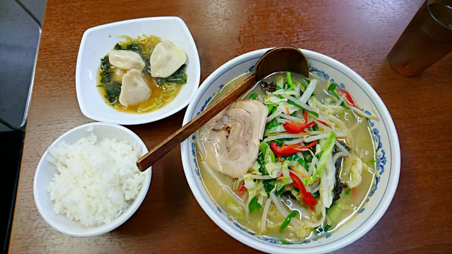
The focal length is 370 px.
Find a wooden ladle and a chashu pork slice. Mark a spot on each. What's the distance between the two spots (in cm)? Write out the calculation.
Wooden ladle: pixel (262, 70), depth ≈ 37.4 cm
Chashu pork slice: pixel (234, 137), depth ≈ 35.8 cm
Difference across the image ≈ 7.4 cm
Depth difference = 37.4 - 35.8 = 1.6 cm
Straight-line distance = √(difference across the image² + depth difference²) = √(7.4² + 1.6²) = 7.6 cm
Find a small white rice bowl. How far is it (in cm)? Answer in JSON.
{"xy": [91, 179], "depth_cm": 34.4}
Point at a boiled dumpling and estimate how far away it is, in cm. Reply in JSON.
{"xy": [166, 59], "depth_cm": 44.3}
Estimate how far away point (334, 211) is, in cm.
33.7
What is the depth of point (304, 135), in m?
0.349
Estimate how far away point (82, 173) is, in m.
0.347
